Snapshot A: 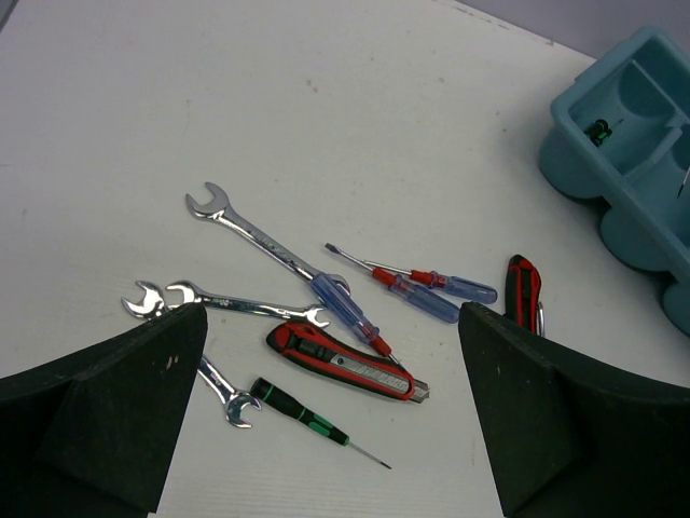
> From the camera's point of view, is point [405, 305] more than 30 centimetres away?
yep
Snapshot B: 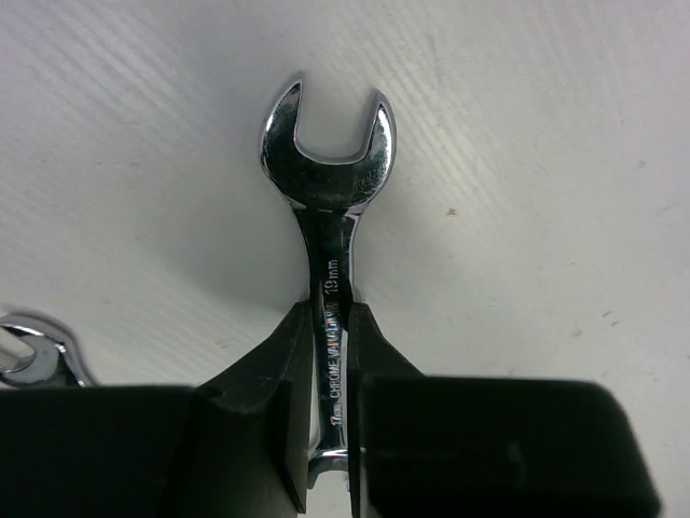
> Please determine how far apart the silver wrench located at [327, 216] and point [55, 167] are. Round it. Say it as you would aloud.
eight centimetres
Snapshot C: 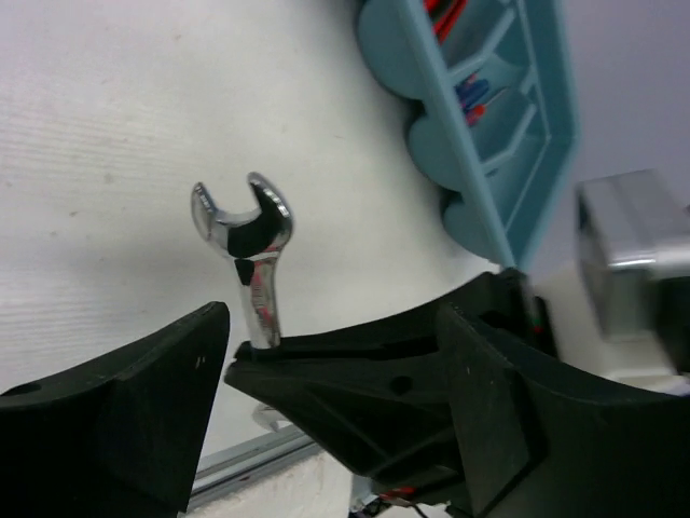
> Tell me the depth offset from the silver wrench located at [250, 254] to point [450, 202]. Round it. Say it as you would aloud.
thirty-six centimetres
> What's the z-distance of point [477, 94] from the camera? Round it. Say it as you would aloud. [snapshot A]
fifty-seven centimetres
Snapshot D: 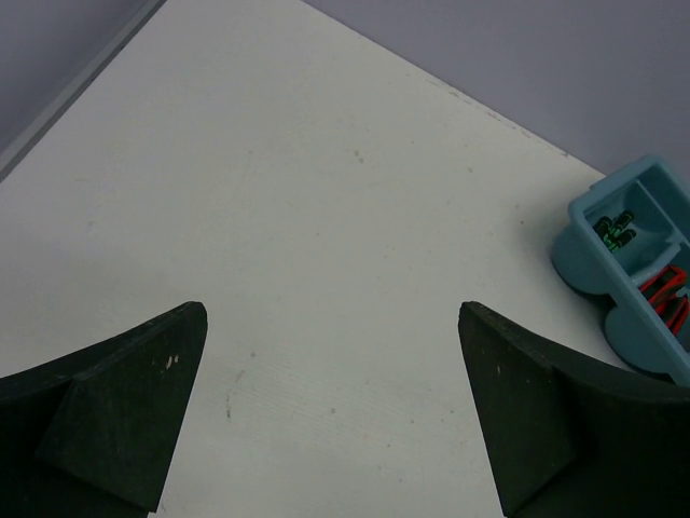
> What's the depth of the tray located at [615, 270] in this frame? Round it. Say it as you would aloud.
fifty centimetres
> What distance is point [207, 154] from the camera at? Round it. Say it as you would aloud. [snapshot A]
forty-two centimetres
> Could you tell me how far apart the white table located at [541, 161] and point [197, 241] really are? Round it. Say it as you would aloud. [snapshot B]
eleven centimetres
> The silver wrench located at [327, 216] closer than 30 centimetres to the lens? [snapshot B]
yep
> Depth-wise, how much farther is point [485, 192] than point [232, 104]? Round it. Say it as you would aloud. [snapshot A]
seven centimetres
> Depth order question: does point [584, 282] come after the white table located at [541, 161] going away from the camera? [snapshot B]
yep
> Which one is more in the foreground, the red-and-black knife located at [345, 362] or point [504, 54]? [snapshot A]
the red-and-black knife located at [345, 362]
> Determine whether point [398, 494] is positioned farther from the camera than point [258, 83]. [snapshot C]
nope
